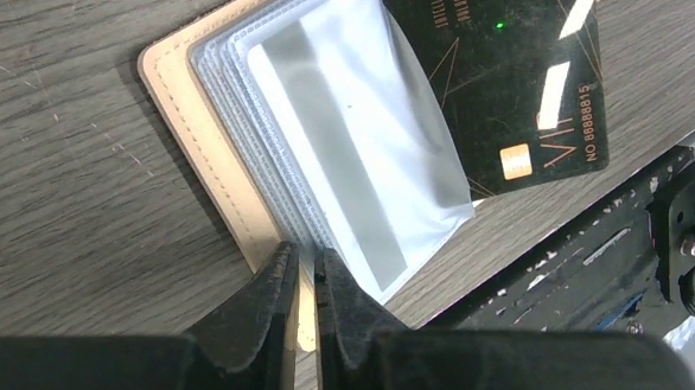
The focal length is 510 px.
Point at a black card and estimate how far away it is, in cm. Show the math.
Position in the image: (502, 40)
Edge pixels: (423, 67), (595, 22)
Size in pixels = sqrt((595 - 423)^2 + (67 - 22)^2) = 178 px
True size: about 4.6 cm
Distance = focal length * true size / size in pixels = 510 * 4.6 / 178 = 13.2 cm
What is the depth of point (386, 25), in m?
0.14
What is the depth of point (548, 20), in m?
0.14
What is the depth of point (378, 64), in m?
0.14
